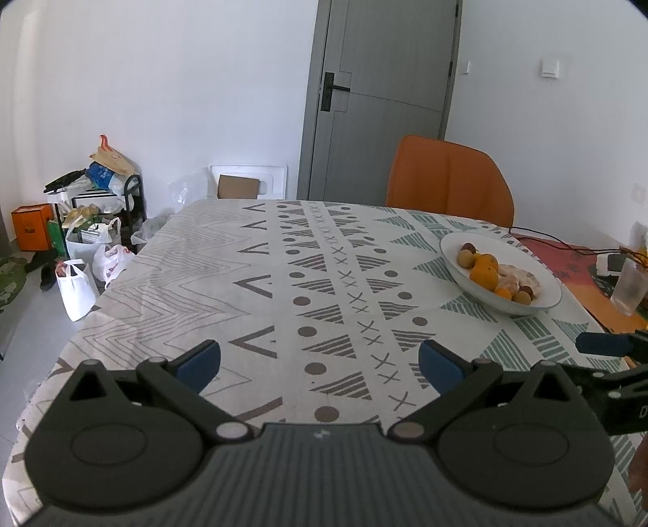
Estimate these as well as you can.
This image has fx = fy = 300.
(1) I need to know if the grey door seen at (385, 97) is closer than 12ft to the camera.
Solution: yes
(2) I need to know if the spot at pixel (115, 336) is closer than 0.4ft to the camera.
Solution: no
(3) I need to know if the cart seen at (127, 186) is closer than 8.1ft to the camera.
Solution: yes
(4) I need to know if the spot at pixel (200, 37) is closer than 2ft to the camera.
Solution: no
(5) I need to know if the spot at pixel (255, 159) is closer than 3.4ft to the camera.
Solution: no
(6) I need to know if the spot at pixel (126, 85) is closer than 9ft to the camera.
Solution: yes
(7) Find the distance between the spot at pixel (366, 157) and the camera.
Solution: approx. 5.6ft
